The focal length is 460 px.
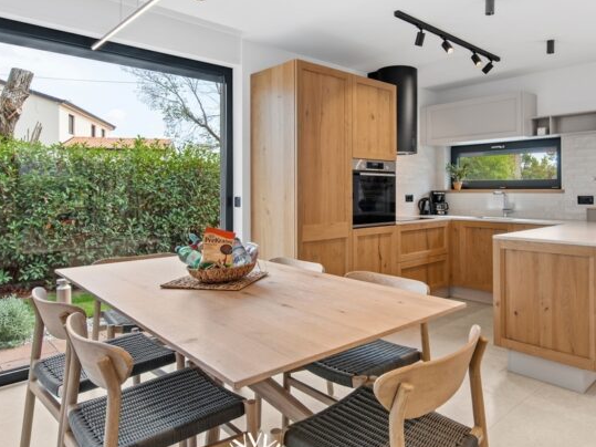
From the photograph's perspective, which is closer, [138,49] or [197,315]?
[197,315]

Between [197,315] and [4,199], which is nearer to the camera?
[197,315]

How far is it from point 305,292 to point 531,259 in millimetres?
1681

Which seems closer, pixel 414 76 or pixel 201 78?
pixel 201 78

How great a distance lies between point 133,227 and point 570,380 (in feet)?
10.2

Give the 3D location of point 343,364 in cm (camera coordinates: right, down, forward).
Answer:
(18, 57, 180)

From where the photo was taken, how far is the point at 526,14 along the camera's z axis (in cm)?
320

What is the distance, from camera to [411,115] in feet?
15.2

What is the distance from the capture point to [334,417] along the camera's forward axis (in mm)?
1372

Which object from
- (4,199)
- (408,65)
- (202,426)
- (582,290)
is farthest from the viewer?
(408,65)

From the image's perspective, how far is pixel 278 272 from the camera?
2260 mm

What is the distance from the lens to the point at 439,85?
534 cm

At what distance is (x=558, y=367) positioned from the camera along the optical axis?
263cm

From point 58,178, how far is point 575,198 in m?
4.59

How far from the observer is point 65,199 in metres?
3.20

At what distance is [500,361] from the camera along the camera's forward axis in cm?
304

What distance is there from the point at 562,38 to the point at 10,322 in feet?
15.1

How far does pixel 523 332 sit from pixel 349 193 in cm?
179

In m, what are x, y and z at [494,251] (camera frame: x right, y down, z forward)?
(1.31, 0.19, 2.90)

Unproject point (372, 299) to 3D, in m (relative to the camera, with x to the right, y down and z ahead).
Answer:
(0.28, 0.28, 1.66)

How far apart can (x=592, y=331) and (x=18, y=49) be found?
384 cm

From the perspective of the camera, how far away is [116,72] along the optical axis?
11.3ft

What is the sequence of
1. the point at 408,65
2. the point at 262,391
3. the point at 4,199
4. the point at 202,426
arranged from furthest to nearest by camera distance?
the point at 408,65, the point at 4,199, the point at 262,391, the point at 202,426
